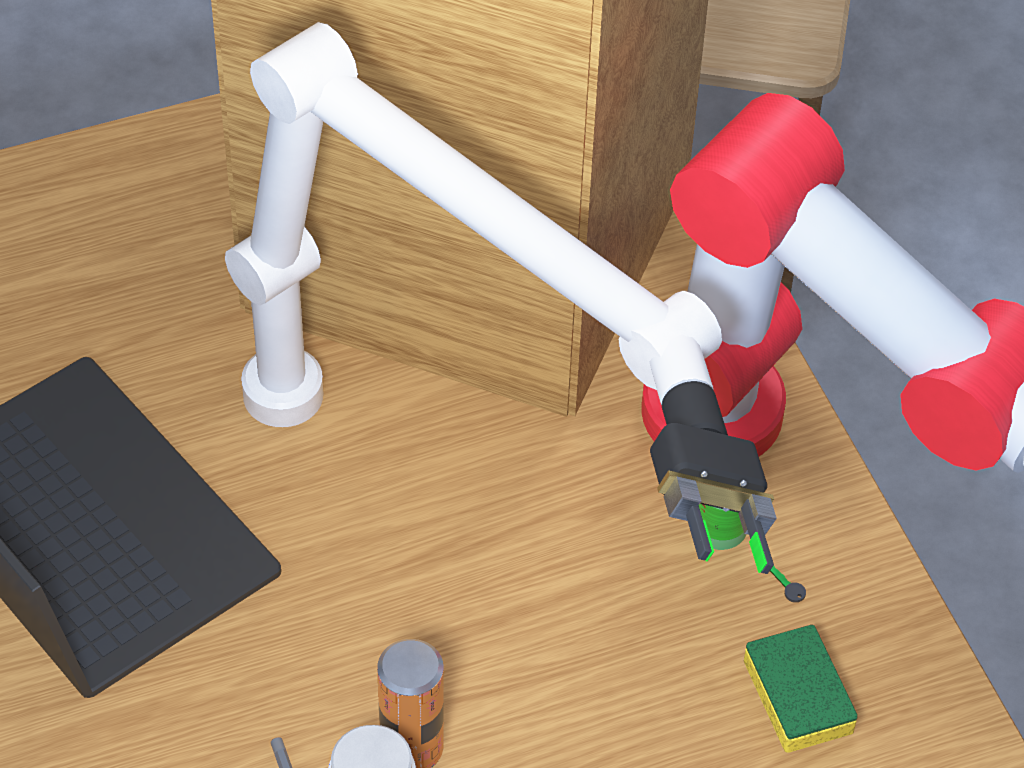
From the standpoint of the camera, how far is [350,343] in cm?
247.6

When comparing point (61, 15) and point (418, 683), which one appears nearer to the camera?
point (418, 683)

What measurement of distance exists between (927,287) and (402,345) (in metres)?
0.521

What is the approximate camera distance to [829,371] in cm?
345.6

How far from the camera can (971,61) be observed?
3.813m

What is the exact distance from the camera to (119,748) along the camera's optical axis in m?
2.211

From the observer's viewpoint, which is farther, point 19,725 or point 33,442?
point 33,442

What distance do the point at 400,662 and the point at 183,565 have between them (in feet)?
0.946

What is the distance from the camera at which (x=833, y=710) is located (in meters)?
2.214

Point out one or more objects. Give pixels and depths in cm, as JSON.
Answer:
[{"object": "sponge", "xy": [800, 688], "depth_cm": 222.7}, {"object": "key", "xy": [790, 587], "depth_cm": 231.9}]

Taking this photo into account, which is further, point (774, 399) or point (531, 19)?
point (774, 399)

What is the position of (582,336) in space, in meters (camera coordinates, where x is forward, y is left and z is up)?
(2.351, -0.063, 0.042)

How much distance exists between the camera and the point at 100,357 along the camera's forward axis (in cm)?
246.6

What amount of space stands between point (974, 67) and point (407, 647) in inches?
77.26

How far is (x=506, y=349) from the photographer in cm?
239.2

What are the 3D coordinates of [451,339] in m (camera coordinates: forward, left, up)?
(2.412, 0.055, 0.041)

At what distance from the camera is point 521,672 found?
7.429 ft

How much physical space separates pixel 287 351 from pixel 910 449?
1.253m
